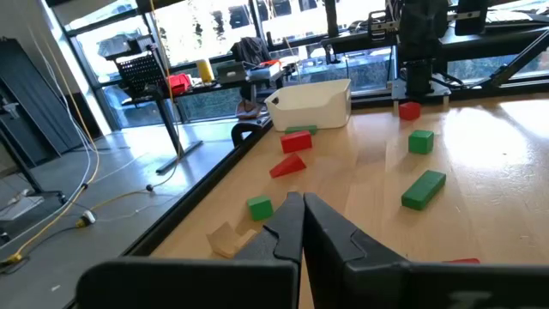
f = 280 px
[request] I'd like the distance from the camera to the spot at pixel <52, 166>.
[reply] 4.05 m
[request] What is the distance between the camera and the green block @ <260, 207>?
[reply] 0.39 m
[request] Need depth of the spot at pixel <73, 134> from the camera.
[reply] 4.41 m
[request] Tell me the distance from the viewpoint to the spot at pixel <109, 202>.
[reply] 2.61 m
[request] does the spot at pixel <202, 199> sit closer to the lens than the spot at pixel <46, 87> does
[reply] yes
